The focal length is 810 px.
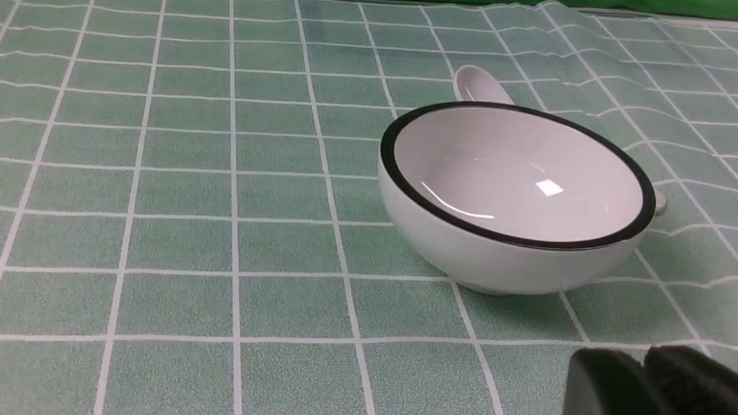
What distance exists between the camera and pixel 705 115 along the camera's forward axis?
542mm

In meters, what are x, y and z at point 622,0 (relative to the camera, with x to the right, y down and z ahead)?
(0.204, -0.168, 0.674)

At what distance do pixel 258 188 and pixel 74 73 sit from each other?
152 millimetres

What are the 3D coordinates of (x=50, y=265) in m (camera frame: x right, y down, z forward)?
(-0.133, 0.024, 0.334)

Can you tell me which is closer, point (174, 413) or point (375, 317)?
point (174, 413)

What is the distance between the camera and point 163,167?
40.4cm

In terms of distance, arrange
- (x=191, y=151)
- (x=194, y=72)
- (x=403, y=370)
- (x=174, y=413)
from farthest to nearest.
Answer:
(x=194, y=72), (x=191, y=151), (x=403, y=370), (x=174, y=413)

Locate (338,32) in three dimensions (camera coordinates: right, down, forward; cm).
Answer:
(-2.1, -12.4, 57.2)

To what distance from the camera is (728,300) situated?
1.247ft

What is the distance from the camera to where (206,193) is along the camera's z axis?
1.286 ft

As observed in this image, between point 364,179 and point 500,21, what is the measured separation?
0.26 metres

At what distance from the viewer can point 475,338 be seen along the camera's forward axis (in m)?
0.34

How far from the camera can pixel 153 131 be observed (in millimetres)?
430

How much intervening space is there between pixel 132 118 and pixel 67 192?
76 mm

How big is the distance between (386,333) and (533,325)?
2.55 inches

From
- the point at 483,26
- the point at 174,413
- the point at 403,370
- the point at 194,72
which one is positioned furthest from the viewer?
the point at 483,26

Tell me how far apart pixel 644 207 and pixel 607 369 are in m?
0.24

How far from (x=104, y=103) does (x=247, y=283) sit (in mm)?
167

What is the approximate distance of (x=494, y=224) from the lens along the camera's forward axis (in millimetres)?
376

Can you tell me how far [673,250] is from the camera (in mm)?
408

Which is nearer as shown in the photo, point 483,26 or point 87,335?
point 87,335

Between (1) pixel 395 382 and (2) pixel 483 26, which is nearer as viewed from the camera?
(1) pixel 395 382

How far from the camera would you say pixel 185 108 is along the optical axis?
1.493 ft
